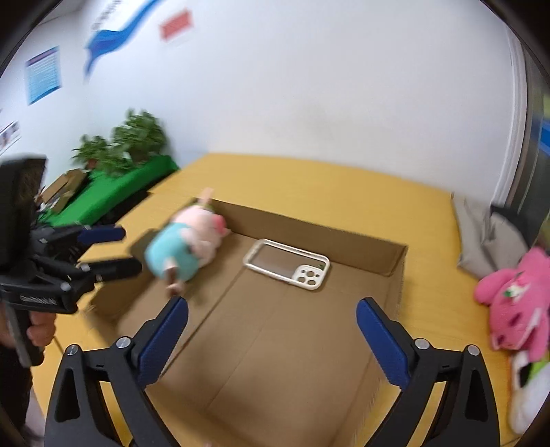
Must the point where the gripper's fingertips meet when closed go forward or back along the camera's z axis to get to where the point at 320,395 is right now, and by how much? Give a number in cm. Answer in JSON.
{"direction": "forward", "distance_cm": 8.9}

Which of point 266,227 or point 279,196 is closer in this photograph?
point 266,227

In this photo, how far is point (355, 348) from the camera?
0.262m

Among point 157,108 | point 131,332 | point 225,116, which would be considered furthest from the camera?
point 157,108

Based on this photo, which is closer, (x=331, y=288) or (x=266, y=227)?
(x=331, y=288)

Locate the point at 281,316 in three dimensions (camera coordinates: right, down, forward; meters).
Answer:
(0.015, 0.127, 0.318)

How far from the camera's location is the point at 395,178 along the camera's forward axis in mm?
644

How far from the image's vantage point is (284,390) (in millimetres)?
230

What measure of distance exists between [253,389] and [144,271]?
0.309m

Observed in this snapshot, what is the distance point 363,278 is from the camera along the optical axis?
0.352 meters

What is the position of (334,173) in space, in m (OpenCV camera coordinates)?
(0.217, -0.218, 0.686)

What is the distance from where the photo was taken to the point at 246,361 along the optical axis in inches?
10.50

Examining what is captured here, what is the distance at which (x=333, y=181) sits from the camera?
2.111 ft

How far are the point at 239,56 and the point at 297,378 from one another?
38.76 inches

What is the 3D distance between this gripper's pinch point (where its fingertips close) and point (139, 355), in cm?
8.8

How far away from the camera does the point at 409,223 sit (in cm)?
45.7

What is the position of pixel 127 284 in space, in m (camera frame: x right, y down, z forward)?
(-0.289, 0.095, 0.340)

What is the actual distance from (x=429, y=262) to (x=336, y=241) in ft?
0.761

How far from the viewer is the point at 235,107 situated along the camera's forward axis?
0.768 m

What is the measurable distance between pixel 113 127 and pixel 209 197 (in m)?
1.728

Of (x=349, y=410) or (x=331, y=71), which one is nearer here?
(x=349, y=410)

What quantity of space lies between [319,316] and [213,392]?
20.1 centimetres

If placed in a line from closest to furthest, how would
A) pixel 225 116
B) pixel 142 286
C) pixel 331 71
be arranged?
pixel 142 286 → pixel 331 71 → pixel 225 116

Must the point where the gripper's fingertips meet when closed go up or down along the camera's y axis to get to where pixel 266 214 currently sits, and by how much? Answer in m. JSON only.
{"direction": "up", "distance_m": 0.077}

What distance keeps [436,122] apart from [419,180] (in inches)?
9.15

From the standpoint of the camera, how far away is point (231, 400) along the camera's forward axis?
22.2cm

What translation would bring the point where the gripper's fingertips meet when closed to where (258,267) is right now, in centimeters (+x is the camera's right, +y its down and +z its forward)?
(-2.6, 2.1, 26.1)
